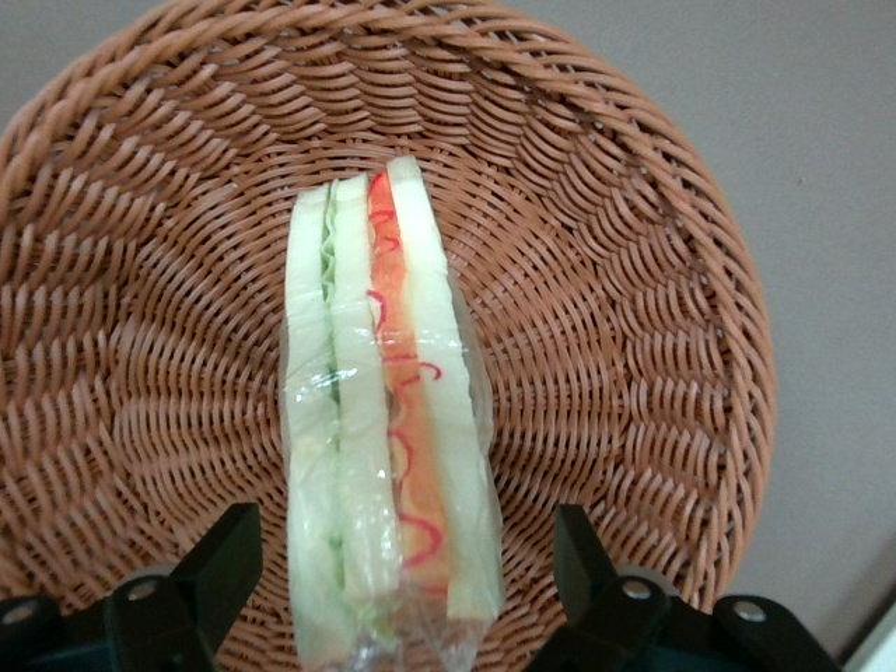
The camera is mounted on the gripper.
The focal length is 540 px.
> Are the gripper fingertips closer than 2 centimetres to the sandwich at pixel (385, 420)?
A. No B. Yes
A
